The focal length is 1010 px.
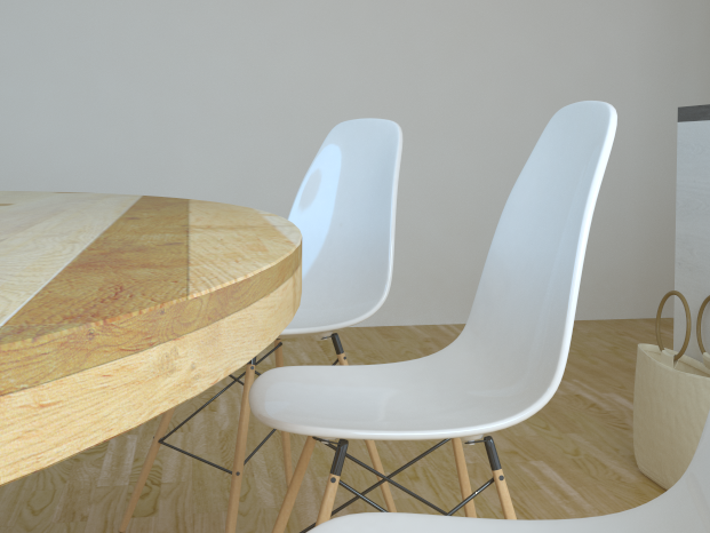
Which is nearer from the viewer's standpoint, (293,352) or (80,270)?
(80,270)

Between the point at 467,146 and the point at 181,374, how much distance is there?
14.0ft

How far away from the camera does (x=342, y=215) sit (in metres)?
2.35

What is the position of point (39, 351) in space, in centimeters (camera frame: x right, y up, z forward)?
(-16, -4, 52)

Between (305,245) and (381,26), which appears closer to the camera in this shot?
(305,245)

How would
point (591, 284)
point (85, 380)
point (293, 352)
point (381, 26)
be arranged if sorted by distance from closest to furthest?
1. point (85, 380)
2. point (293, 352)
3. point (381, 26)
4. point (591, 284)

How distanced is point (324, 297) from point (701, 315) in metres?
0.95

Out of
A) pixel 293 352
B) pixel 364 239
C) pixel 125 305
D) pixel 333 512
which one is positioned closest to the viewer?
pixel 125 305

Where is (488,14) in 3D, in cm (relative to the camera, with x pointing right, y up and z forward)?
(64, 121, 476)

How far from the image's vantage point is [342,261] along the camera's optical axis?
232cm

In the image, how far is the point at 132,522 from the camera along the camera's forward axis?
2327 mm

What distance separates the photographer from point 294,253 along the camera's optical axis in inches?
38.8

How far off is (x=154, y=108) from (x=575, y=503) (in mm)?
2880

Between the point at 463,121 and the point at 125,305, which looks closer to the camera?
the point at 125,305

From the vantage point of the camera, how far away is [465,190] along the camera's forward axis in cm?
484

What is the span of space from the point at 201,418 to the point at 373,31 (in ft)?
7.28

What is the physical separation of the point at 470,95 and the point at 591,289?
1.15 meters

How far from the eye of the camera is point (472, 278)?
4888 millimetres

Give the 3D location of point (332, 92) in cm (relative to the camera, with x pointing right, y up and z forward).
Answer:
(-11, 81, 468)

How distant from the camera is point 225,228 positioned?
1.25 metres

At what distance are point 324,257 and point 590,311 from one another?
293cm

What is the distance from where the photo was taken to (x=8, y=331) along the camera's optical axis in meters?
0.54

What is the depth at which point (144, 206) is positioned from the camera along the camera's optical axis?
1.72 metres
